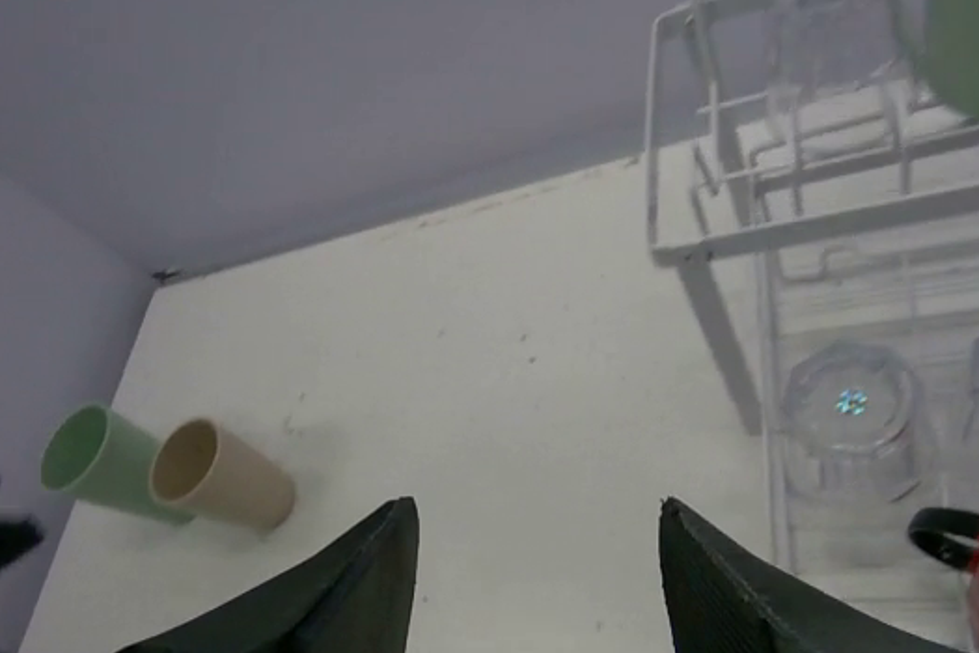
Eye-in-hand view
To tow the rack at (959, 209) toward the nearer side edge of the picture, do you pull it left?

No

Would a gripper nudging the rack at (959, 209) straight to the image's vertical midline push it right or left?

Left

